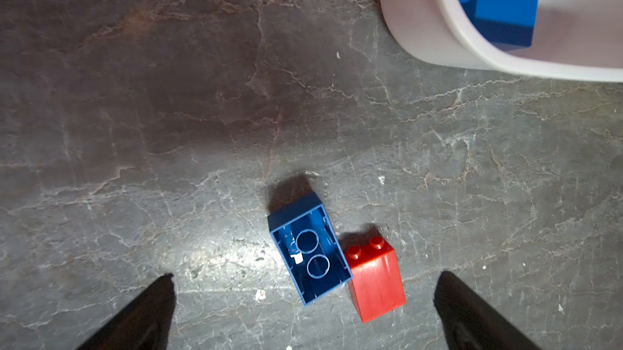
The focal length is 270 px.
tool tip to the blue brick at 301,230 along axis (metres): 0.05
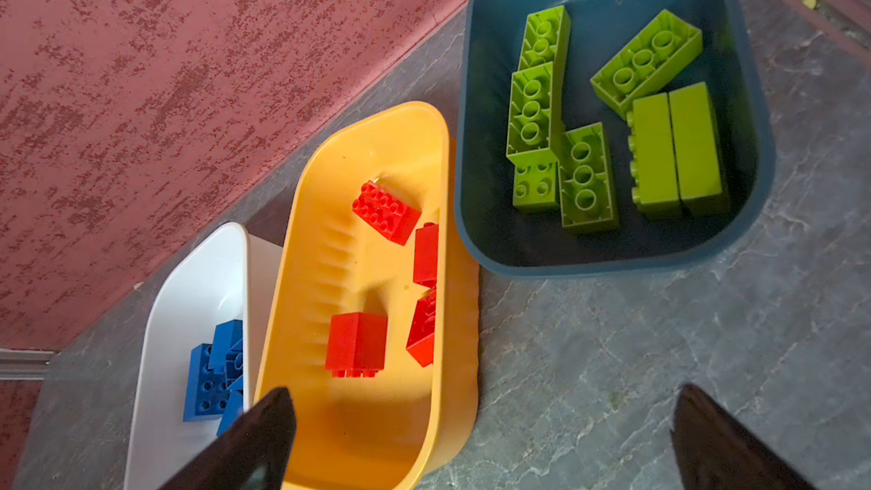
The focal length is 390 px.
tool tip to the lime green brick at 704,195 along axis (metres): 0.12
